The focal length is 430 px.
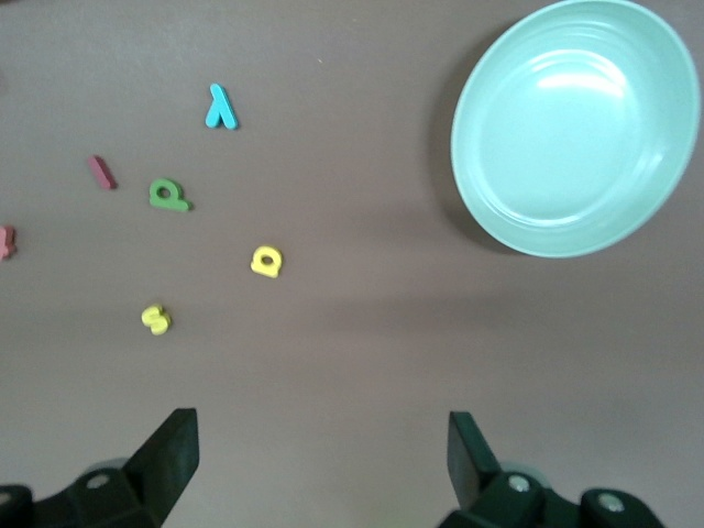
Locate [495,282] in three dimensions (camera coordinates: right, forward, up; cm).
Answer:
(13.3, 40.3, -1.6)

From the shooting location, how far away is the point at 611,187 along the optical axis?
37.2 centimetres

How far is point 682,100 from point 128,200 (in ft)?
1.52

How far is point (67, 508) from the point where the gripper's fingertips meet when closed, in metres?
0.09

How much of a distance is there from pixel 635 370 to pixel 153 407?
500 millimetres

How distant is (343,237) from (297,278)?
0.06 meters

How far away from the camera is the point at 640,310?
0.42 m

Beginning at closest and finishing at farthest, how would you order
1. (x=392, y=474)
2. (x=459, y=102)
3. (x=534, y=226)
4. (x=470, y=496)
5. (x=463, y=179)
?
1. (x=470, y=496)
2. (x=459, y=102)
3. (x=463, y=179)
4. (x=534, y=226)
5. (x=392, y=474)

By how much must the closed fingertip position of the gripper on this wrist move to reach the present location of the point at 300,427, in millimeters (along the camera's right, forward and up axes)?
(-46, 283, -110)

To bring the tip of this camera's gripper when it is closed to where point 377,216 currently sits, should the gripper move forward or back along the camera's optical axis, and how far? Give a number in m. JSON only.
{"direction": "forward", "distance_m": 0.215}

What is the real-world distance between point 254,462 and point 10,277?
29.8cm

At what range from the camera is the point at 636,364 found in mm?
439

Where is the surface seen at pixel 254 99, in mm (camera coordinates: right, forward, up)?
(-81, 343, 135)

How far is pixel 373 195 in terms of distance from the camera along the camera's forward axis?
37.2 cm

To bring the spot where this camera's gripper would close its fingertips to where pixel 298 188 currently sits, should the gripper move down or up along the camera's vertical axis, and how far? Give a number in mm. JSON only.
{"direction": "up", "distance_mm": 126}

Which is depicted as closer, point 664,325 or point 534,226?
point 534,226

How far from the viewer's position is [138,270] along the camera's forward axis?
1.263 ft

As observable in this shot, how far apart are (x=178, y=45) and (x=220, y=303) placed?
21.8 centimetres

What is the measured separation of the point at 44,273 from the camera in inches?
15.06

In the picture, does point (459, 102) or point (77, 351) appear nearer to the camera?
point (459, 102)

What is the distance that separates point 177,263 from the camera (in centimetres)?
38.5

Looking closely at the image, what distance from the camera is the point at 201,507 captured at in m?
0.48

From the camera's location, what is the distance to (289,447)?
1.492 ft

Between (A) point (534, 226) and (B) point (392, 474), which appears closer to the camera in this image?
(A) point (534, 226)

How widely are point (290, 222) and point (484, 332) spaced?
0.710ft

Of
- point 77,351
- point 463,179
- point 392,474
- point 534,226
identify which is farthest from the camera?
point 392,474

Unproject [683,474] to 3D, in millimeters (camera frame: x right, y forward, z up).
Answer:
(379, 487, -241)
